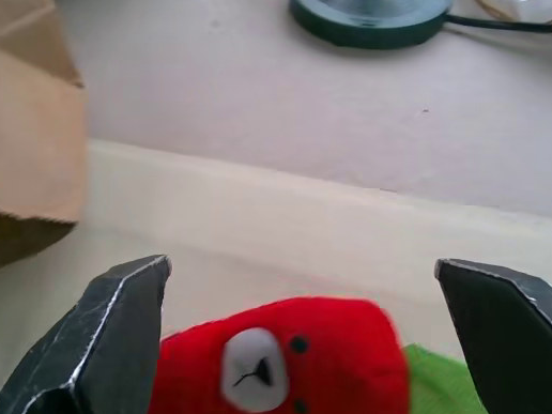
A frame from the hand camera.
Q: Find the distance between the spot at pixel (x=495, y=378) and the camera. I need it in centimeters.
A: 7.7 cm
Q: Find the distance between the spot at pixel (x=310, y=71) and the camera. I need it in centimeters.
A: 27.5 cm
Q: Find the distance between the spot at pixel (x=44, y=339) and the camera. I need it in centimeters.
A: 6.2 cm
Q: Find the distance between the chili at (x=288, y=377) and the camera. I need it in centimeters.
A: 12.7 cm
Q: Find the distance between the spot at pixel (x=473, y=276) and the camera. I need it in centimeters.
A: 8.8 cm
Q: Find the distance between the spot at pixel (x=216, y=408) and the camera. I need it in centimeters.
A: 13.0 cm
Q: Find the distance between the spot at pixel (x=241, y=330) and the camera. I need it in centimeters.
A: 13.5 cm
